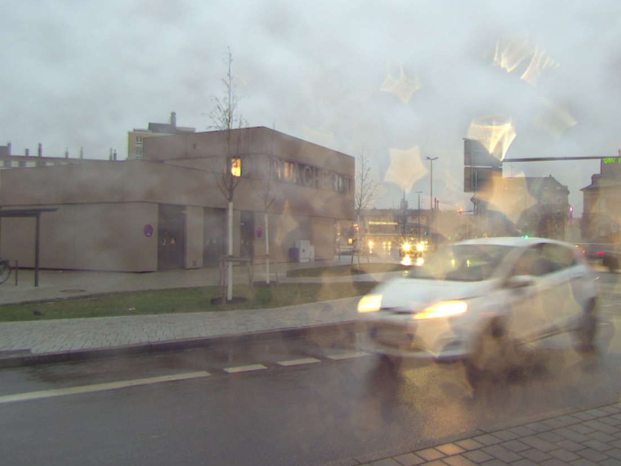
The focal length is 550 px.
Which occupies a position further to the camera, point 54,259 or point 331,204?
point 331,204

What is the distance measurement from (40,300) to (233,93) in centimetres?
760

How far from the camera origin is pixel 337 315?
9641mm

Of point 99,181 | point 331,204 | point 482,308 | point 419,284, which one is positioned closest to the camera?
point 482,308

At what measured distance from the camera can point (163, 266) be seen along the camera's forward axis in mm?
24691

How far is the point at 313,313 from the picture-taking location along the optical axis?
32.3ft

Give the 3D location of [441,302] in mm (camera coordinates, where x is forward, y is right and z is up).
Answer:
(6247, 1497, -770)

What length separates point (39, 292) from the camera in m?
16.6

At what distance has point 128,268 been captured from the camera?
23723 millimetres

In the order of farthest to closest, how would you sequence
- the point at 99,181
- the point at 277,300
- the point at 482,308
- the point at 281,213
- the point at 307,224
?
the point at 307,224 → the point at 281,213 → the point at 99,181 → the point at 277,300 → the point at 482,308

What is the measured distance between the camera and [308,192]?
36.4 metres

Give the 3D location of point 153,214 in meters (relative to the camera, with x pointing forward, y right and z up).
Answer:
(24.08, -6.66, 0.79)

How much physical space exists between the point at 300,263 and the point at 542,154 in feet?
42.7

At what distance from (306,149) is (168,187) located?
43.1 ft

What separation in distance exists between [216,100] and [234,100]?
425 mm

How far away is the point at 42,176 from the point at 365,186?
14.9 meters

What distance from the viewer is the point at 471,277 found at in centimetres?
651

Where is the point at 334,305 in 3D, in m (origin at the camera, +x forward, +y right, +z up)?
(11.18, 0.50, -1.41)

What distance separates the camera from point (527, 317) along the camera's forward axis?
6.47 meters

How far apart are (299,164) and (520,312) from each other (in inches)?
1183

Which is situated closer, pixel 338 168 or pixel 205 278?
pixel 205 278

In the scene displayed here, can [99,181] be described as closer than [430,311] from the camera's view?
No

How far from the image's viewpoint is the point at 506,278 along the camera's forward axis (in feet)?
21.1
